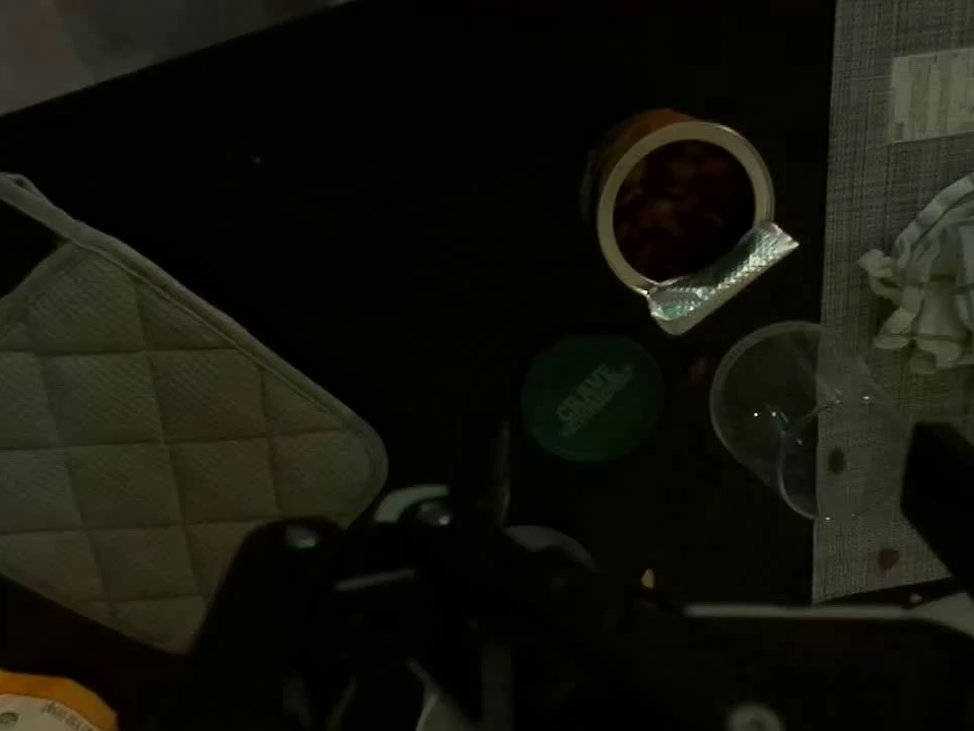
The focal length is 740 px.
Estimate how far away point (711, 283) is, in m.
0.359
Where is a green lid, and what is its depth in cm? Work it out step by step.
Position in the image: (593, 399)
Opposite edges: (518, 399), (663, 399)
Size in the image = 663 - 518 = 145 px
Physical size ≈ 8.8 cm
Distance from the camera = focal length × physical size / size in the image = 740 × 8.8 / 145 = 44.9 cm
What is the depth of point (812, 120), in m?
0.399
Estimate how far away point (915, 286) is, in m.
0.431
